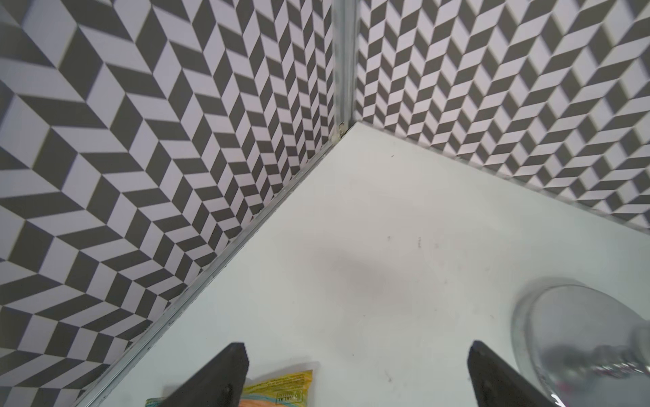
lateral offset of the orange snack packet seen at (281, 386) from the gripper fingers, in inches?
Maybe 2 in left.
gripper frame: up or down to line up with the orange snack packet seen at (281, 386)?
You'd move down.
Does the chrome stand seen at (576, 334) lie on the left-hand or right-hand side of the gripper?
For the chrome stand seen at (576, 334), it's right.
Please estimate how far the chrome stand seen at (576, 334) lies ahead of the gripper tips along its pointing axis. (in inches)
Approximately 4 in.
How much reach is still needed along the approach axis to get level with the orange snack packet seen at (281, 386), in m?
Roughly 0.06 m ahead of the tips.
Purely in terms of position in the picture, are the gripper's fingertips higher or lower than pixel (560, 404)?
In the picture, the gripper's fingertips appear higher than pixel (560, 404).
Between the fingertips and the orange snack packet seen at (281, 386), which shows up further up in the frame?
The fingertips are further up in the frame.
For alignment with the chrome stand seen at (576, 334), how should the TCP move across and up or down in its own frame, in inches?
Go 10 in right and 5 in down.
